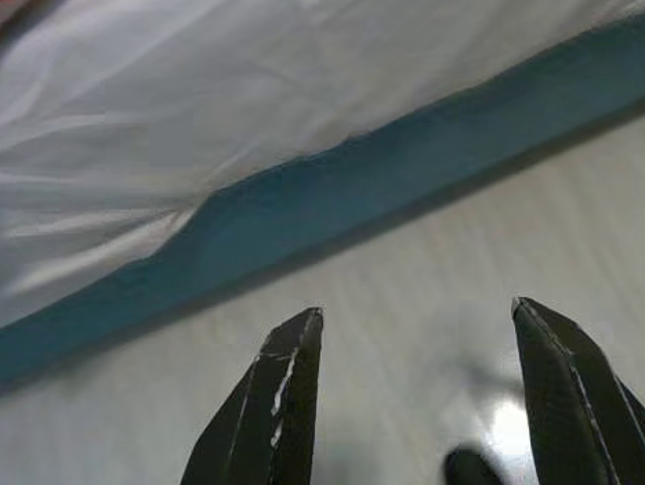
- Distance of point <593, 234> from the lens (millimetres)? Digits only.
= 688
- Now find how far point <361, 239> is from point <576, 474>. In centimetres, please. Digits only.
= 67.8
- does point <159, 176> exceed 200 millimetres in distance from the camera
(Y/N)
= Y
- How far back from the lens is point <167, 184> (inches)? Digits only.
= 17.2
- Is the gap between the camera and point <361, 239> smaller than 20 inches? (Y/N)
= N
